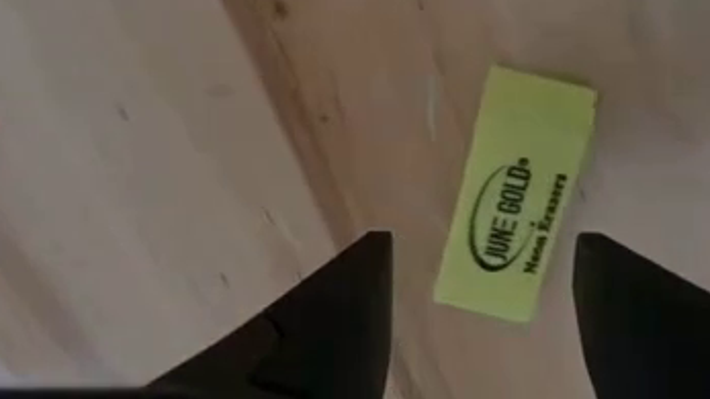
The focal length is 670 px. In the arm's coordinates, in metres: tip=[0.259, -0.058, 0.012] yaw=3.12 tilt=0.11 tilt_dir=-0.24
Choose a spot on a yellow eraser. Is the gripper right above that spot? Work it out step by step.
Yellow eraser: at (516, 197)
Going straight down, the gripper lands at: (500, 217)
Gap right in the picture ≈ 0.003 m
Gap up in the picture ≈ 0.004 m
Picture right, in the arm's axes = (cos(yaw), sin(yaw)) = (cos(3.12), sin(3.12)) = (-1.000, 0.022)
Picture up, in the arm's axes = (-sin(yaw), cos(yaw)) = (-0.022, -1.000)
Move = gap right * picture right + gap up * picture up = 0.003 * (-1.000, 0.022) + 0.004 * (-0.022, -1.000) = (-0.003, -0.004) m
Goal = tip + move = (0.259, -0.058) + (-0.003, -0.004) = (0.256, -0.062) m
Length of the move = sqrt((-0.003)^2 + (-0.004)^2) = 0.005 m
Lined up (within 0.02 m)? 0.005 < 0.02, so yes
